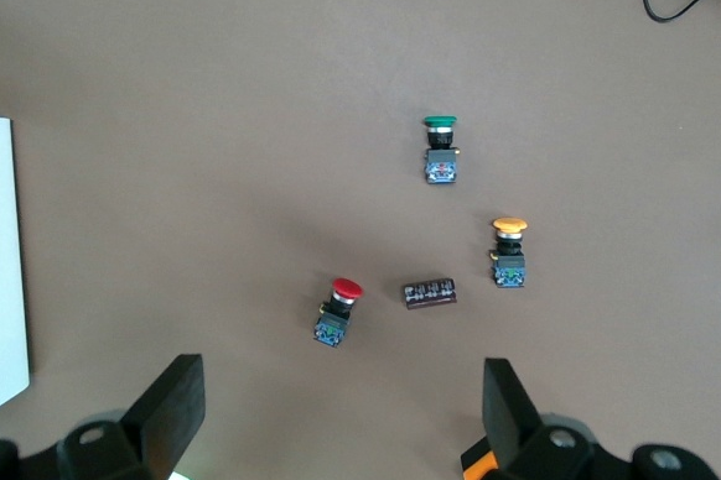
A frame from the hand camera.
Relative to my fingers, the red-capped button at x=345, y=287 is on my left.
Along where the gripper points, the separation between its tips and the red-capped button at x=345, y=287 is 41.1 centimetres.
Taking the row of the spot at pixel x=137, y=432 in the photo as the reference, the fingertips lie above it.
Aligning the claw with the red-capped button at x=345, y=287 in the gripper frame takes 2.7 centimetres left and 10.0 centimetres down.
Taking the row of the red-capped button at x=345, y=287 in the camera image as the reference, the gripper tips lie below it.
